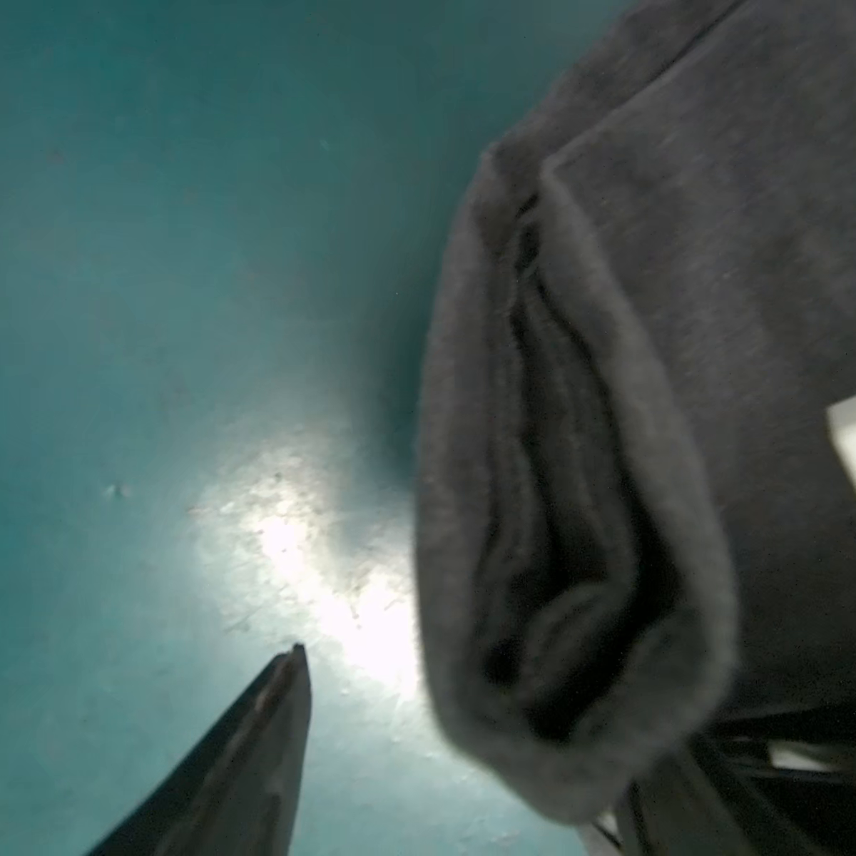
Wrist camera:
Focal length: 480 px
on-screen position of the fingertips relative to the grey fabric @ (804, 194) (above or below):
below
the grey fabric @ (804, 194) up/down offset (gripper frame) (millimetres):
up: 81
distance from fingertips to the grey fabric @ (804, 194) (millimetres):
131
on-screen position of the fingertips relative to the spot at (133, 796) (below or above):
above
